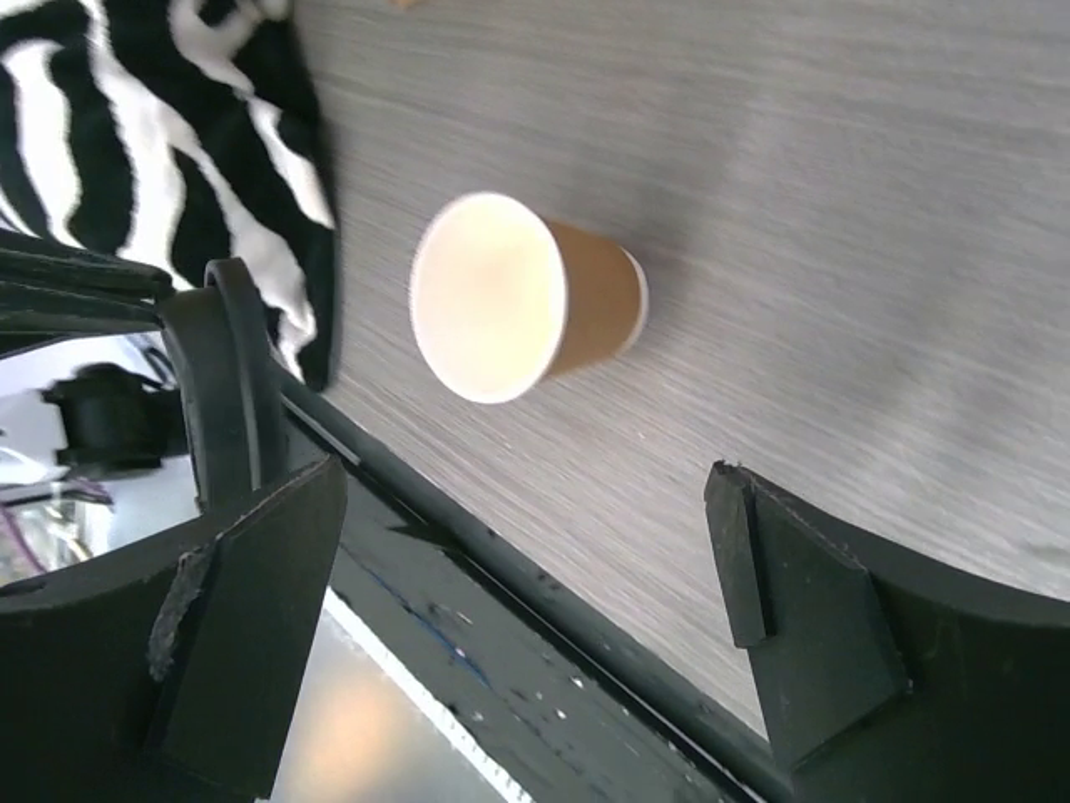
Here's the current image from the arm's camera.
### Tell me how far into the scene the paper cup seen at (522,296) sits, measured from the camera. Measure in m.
Approx. 0.263 meters

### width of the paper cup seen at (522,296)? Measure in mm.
Approx. 107 millimeters

